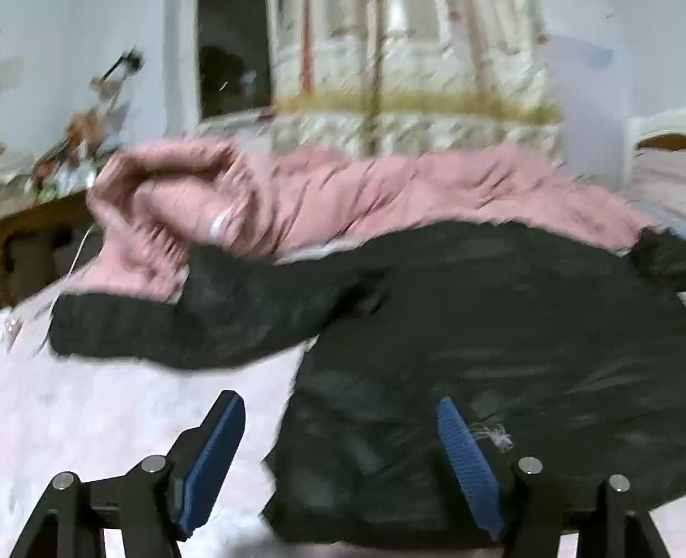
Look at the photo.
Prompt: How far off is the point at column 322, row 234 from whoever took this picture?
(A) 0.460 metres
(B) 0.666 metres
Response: (B)

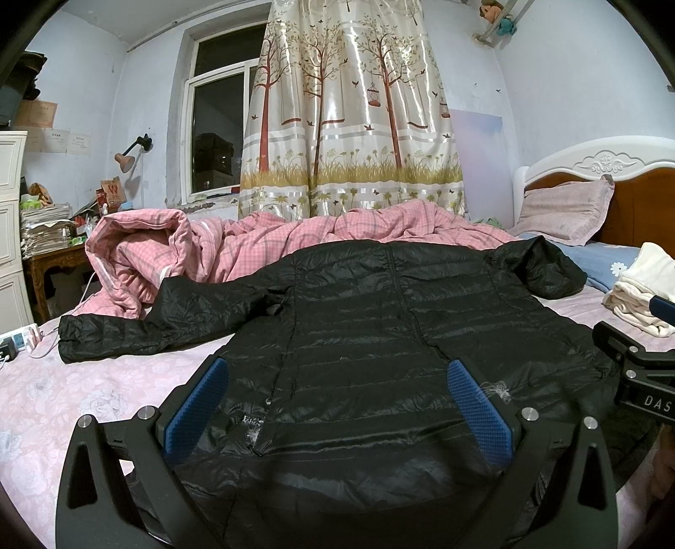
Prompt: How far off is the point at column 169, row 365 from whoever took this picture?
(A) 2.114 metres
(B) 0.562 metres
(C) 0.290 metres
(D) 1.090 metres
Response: (C)

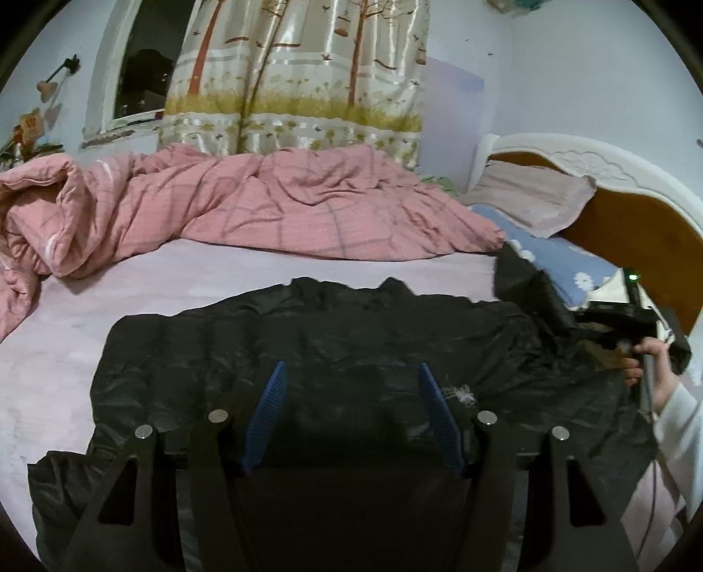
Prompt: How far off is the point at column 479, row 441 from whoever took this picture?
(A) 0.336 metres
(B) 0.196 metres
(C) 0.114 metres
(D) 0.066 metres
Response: (D)

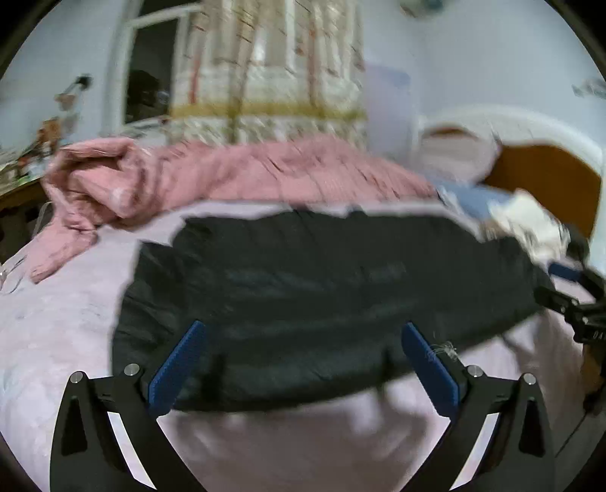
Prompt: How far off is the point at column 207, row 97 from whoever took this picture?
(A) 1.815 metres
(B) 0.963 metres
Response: (B)

